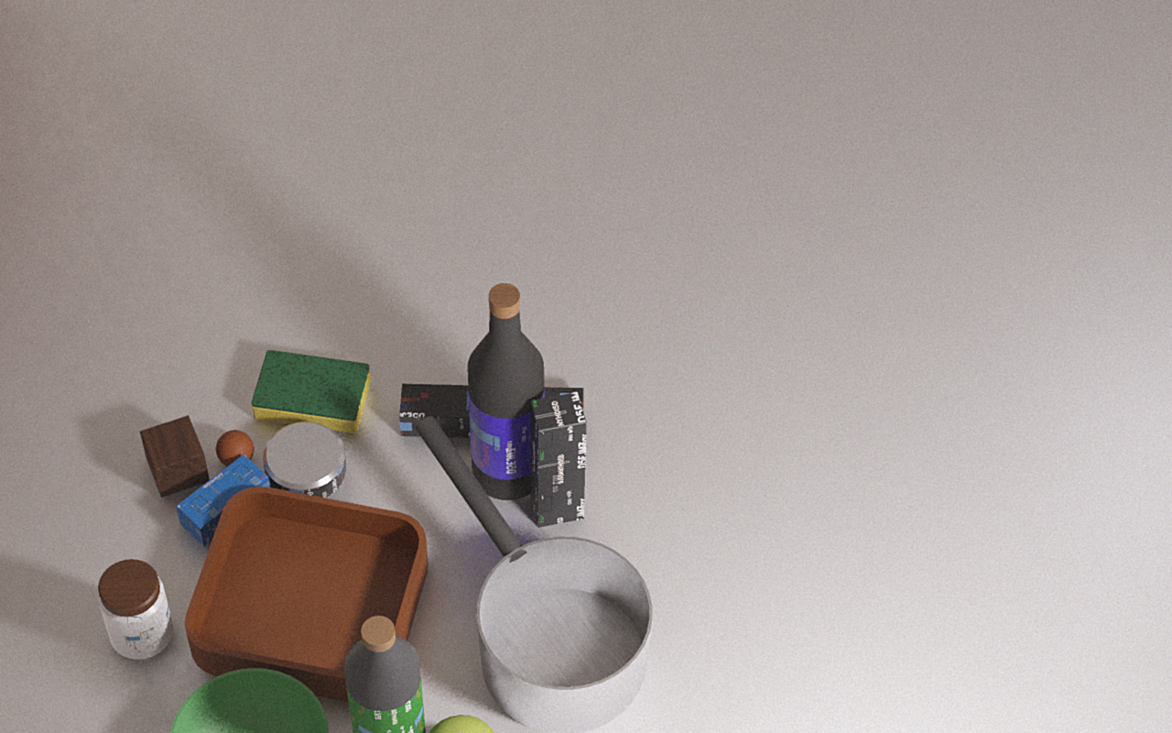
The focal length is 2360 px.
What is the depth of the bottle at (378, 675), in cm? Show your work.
True span ≈ 6.8 cm
Endpoints: (345, 679), (420, 672)
Span in pixels = √((420 − 345)² + (679 − 672)²) = 75 px
Distance from the camera = focal length × true span ÷ span in pixels = 2360 × 6.8 ÷ 75 = 214.0 cm
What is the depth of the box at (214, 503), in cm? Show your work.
True span ≈ 9.7 cm
Endpoints: (186, 530), (256, 465)
Span in pixels = √((256 − 186)² + (530 − 465)²) = 96 px
Distance from the camera = focal length × true span ÷ span in pixels = 2360 × 9.7 ÷ 96 = 238.5 cm
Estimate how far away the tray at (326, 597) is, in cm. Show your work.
True span ≈ 21.8 cm
Endpoints: (201, 572), (414, 615)
Span in pixels = √((414 − 201)² + (615 − 572)²) = 217 px
Distance from the camera = focal length × true span ÷ span in pixels = 2360 × 21.8 ÷ 217 = 237.1 cm
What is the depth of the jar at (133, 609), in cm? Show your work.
True span ≈ 6.4 cm
Endpoints: (102, 617), (167, 601)
Span in pixels = √((167 − 102)² + (617 − 601)²) = 67 px
Distance from the camera = focal length × true span ÷ span in pixels = 2360 × 6.4 ÷ 67 = 225.4 cm
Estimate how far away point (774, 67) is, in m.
2.829
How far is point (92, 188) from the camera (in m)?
2.702
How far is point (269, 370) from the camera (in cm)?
251.9
